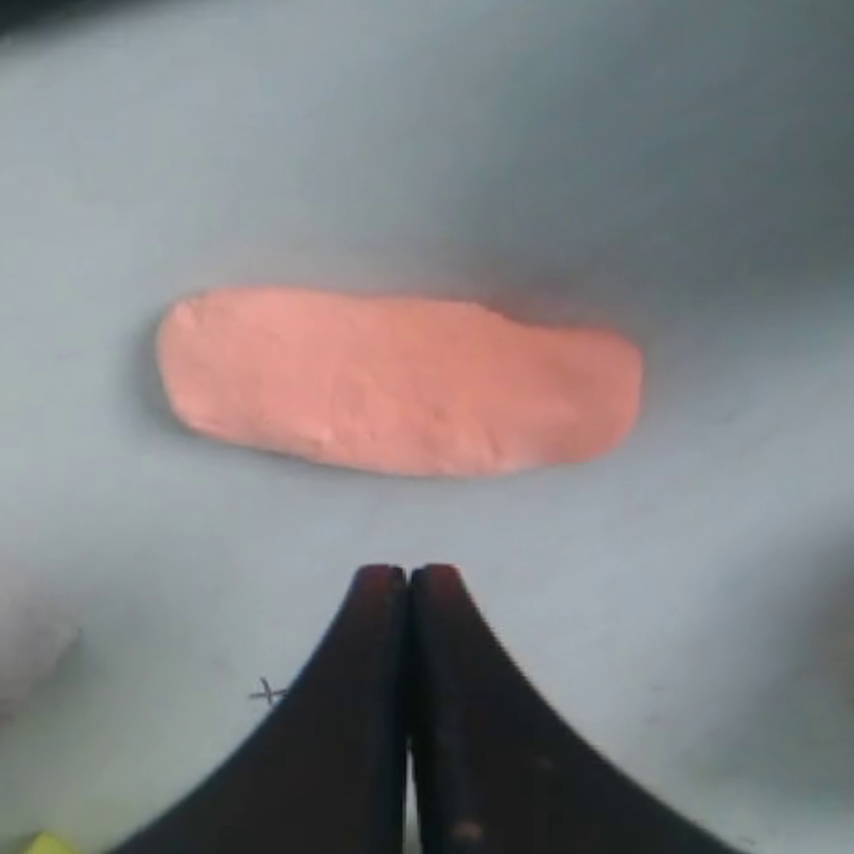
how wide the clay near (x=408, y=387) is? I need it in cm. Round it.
3

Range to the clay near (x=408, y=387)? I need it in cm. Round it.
15

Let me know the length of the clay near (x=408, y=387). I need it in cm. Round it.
8

